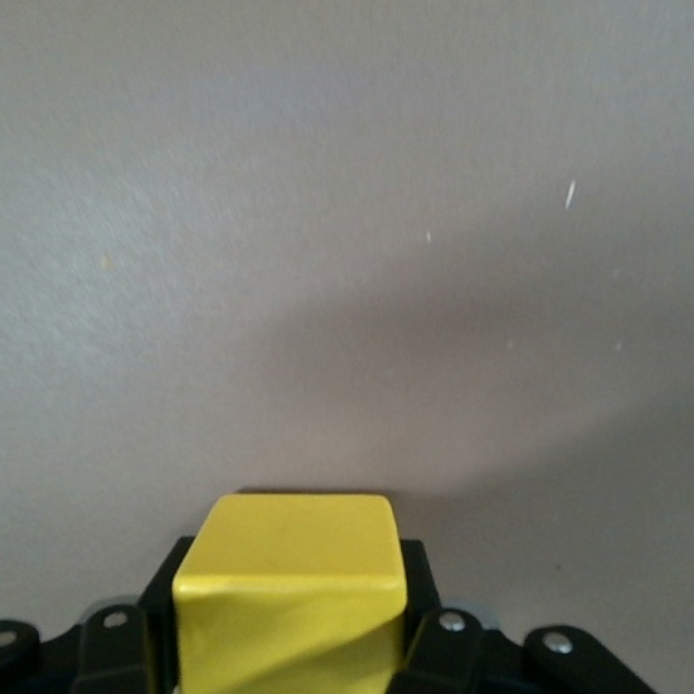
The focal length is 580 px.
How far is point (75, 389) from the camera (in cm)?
16.9
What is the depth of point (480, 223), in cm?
15.8
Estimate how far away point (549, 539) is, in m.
0.169
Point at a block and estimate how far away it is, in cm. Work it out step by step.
Location: (289, 590)
Edges: (175, 605), (404, 605)
Size in the image = 404 - 175 = 229 px
Actual size ~ 4.8 cm
Distance = focal length * actual size / size in the image = 580 * 4.8 / 229 = 12.2 cm
